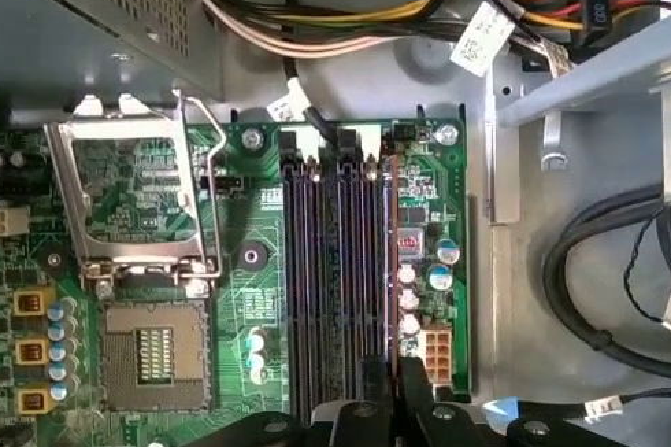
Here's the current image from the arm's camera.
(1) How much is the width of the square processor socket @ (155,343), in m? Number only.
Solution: 0.039
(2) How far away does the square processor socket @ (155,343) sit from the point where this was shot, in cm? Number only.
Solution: 20.2
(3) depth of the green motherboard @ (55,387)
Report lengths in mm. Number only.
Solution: 195
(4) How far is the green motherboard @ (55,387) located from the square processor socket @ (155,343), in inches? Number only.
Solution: 1.5
